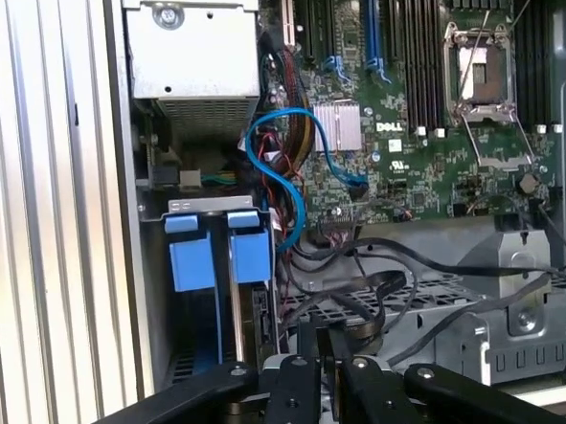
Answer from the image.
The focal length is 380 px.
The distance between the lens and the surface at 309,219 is 35 cm.
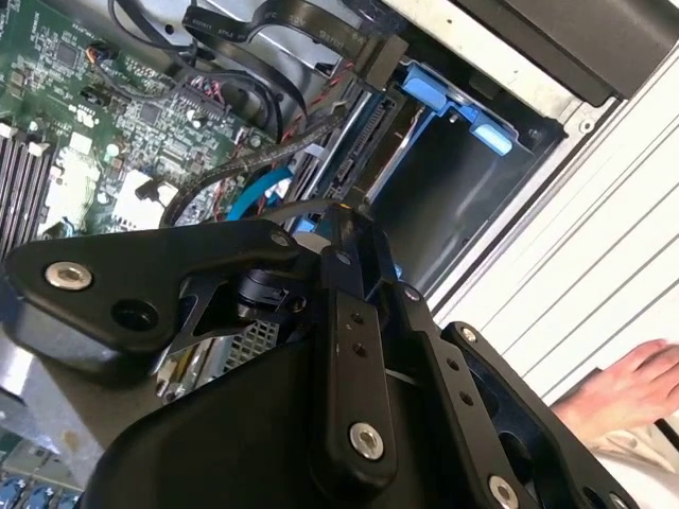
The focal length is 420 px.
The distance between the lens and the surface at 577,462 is 9 cm.
